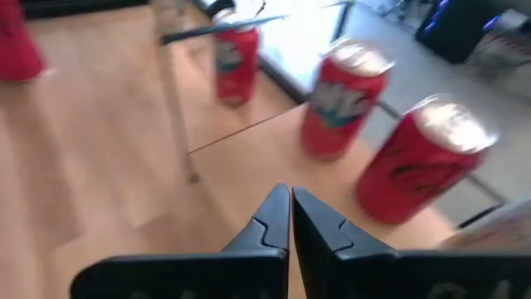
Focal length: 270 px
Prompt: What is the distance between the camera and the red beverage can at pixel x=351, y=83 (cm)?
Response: The red beverage can at pixel x=351, y=83 sits about 22.9 centimeters away.

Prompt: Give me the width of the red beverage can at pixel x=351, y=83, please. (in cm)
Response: Around 5.6 centimeters, I'd say.

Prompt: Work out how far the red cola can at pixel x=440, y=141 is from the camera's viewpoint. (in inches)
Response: That's 7.4 inches.

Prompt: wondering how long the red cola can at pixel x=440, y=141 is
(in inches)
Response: close to 4.9 inches

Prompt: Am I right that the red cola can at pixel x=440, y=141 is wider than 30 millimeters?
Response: Yes.

